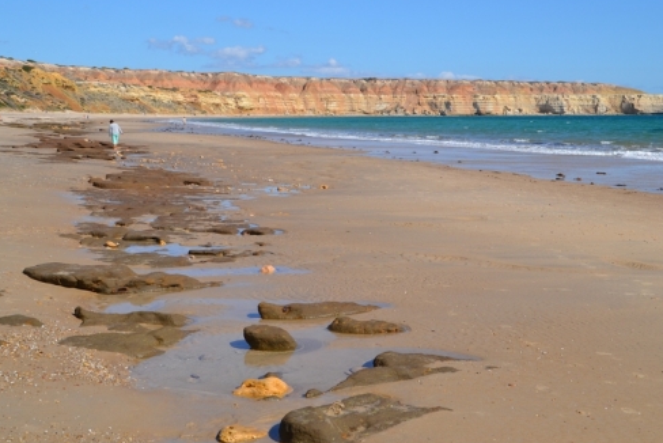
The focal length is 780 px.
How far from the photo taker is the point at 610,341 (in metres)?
5.81

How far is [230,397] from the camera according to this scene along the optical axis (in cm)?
478

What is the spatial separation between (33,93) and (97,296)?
7583 centimetres

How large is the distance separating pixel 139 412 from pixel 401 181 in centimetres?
1432

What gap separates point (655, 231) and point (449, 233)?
2900mm

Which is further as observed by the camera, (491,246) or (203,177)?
(203,177)

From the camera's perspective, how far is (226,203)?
1401 centimetres

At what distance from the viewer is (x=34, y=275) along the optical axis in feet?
24.1

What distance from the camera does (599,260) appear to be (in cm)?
894

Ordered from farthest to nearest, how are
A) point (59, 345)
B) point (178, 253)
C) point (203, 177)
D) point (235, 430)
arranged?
point (203, 177), point (178, 253), point (59, 345), point (235, 430)

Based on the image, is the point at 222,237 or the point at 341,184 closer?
the point at 222,237

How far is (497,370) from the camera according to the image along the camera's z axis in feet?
17.1

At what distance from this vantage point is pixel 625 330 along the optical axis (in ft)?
19.9

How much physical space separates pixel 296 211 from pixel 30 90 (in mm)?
71181

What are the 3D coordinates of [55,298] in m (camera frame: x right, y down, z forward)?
(-2.42, 0.67, 6.85)

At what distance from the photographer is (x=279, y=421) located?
437cm

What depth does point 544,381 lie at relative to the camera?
4984 mm

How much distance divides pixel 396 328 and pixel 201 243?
13.9 feet

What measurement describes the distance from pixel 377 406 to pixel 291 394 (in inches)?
26.0

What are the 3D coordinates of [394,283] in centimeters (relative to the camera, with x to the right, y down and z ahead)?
(64, 62, 785)

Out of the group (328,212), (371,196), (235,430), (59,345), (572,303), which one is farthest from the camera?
(371,196)

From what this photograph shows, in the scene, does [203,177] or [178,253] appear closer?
[178,253]

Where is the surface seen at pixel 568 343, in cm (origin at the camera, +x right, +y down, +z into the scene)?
(176, 90, 580)
